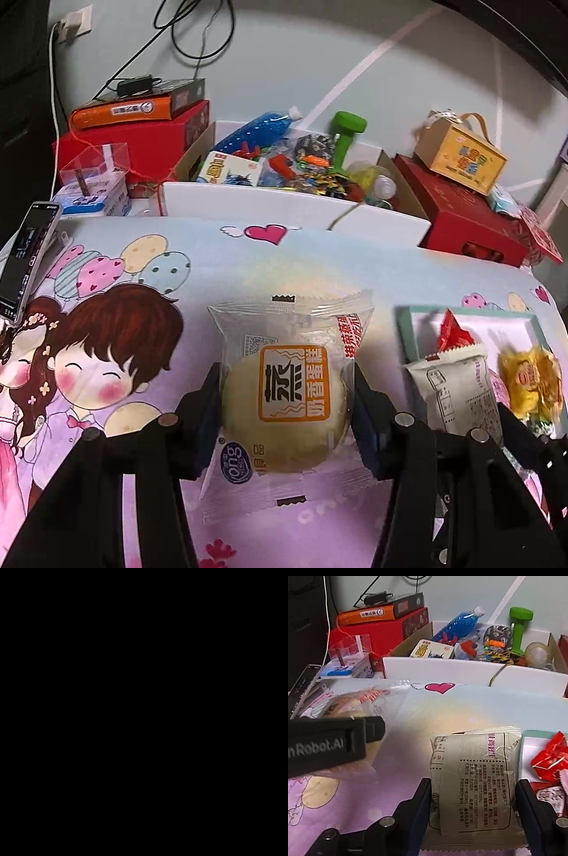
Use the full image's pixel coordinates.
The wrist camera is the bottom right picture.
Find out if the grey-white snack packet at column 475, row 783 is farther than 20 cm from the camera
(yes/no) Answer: No
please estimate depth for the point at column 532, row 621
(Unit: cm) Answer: Close to 54.3 cm.
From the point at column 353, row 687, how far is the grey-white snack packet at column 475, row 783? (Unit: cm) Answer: The distance is about 41.7 cm.
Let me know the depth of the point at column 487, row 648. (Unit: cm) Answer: It's 55.1 cm away.
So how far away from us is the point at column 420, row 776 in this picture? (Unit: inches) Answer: About 10.0 in.
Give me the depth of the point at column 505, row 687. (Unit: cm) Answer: 38.8 cm, roughly.
